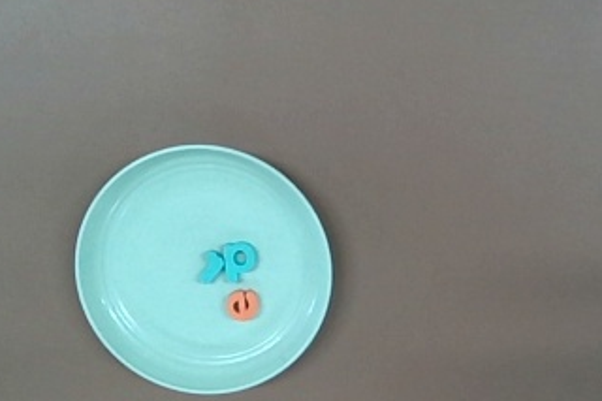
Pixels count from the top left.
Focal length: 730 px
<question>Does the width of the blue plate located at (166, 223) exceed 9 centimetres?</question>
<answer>yes</answer>
